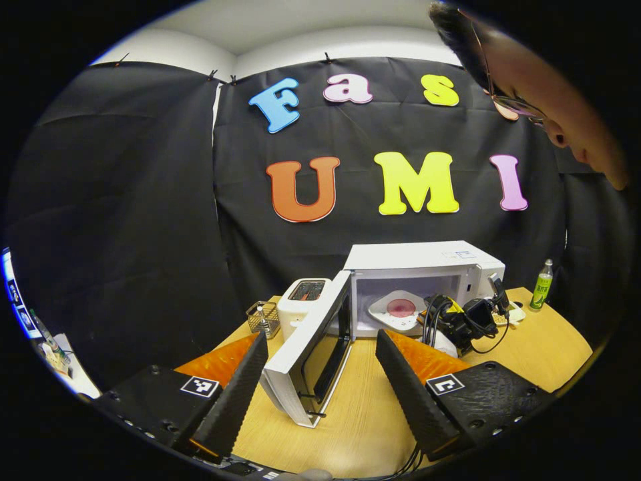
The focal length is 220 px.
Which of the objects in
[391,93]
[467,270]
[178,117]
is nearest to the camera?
[467,270]

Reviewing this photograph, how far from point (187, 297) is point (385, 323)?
2.373 ft

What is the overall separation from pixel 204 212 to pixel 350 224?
1.945 ft

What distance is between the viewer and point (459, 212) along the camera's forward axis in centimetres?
71.4

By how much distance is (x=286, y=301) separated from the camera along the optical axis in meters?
0.472

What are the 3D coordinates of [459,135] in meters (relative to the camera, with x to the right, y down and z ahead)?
(0.587, -0.517, 0.666)

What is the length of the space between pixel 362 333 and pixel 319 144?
2.552 feet

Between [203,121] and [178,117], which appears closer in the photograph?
[178,117]

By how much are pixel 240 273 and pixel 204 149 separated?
2.097ft

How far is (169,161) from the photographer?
618 millimetres

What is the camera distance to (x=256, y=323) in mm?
534

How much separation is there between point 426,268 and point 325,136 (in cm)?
69.6

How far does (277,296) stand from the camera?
820 mm

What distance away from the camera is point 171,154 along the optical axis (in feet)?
2.034

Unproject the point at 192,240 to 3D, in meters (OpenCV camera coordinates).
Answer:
(-0.502, -0.003, 0.731)

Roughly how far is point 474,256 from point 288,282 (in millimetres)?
681

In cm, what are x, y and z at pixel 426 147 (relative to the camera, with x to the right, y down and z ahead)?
(43.1, -43.5, 71.8)

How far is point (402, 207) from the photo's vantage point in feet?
2.535

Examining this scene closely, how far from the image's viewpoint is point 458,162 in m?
0.689

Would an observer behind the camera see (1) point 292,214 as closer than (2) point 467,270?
No

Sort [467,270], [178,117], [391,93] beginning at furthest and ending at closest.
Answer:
[391,93] → [178,117] → [467,270]

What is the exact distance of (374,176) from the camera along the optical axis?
778 mm
